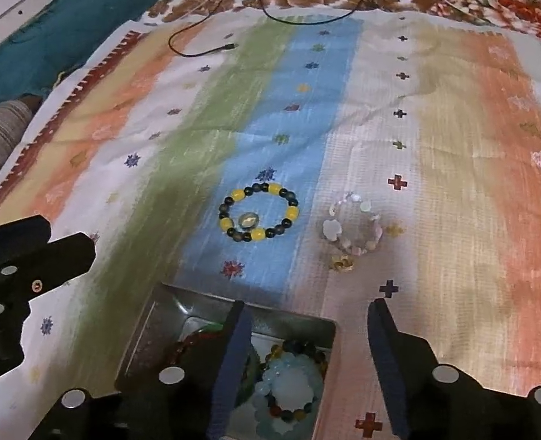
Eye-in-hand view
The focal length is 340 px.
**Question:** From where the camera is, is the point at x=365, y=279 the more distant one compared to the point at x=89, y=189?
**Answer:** no

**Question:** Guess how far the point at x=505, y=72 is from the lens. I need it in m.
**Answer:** Estimated at 0.423 meters.

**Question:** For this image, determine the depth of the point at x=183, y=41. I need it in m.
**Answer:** The point at x=183, y=41 sits about 0.635 meters away.

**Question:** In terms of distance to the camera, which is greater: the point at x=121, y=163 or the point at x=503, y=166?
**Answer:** I'd go with the point at x=121, y=163.

